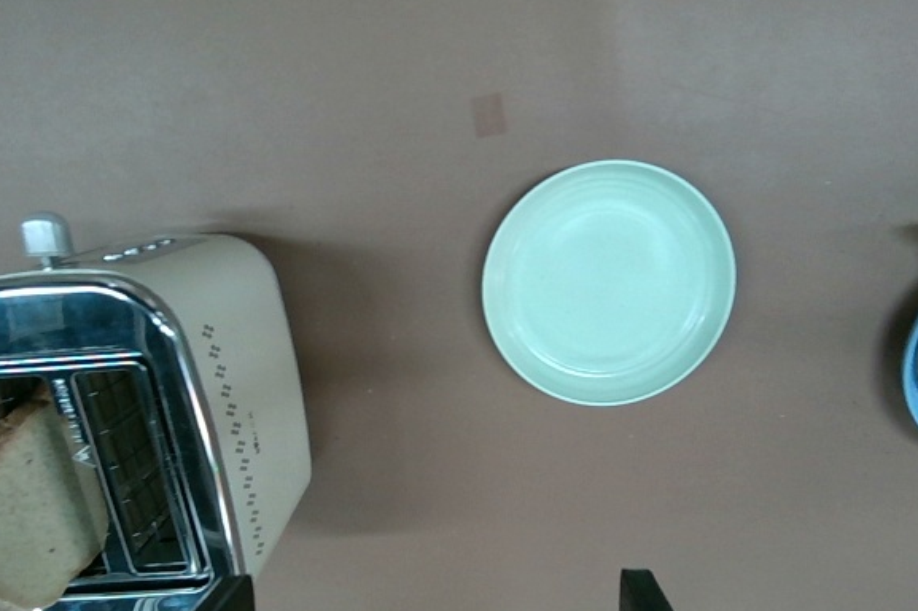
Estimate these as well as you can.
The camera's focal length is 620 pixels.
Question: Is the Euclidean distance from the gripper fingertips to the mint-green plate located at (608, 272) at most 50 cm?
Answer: Yes.

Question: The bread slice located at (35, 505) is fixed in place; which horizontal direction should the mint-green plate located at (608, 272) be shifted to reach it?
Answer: left

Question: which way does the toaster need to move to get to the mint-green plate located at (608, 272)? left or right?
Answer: right

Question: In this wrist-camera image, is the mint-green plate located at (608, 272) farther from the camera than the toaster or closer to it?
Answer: farther

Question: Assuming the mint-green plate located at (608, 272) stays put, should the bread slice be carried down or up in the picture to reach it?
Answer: up

